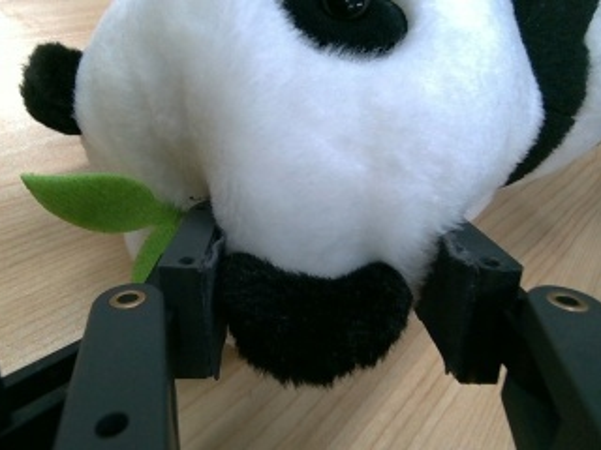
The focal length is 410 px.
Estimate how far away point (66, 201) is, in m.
0.10
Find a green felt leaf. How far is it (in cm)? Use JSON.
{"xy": [100, 199], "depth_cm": 10.5}
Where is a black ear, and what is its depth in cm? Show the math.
Location: (312, 325)
Edges: (226, 316), (403, 328)
Size in pixels = √((403 − 226)² + (328 − 316)²) = 177 px
Physical size ≈ 3.6 cm
Distance = focal length × physical size ÷ size in pixels = 410 × 3.6 ÷ 177 = 8.3 cm
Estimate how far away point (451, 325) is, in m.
0.08
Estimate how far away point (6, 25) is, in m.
0.20
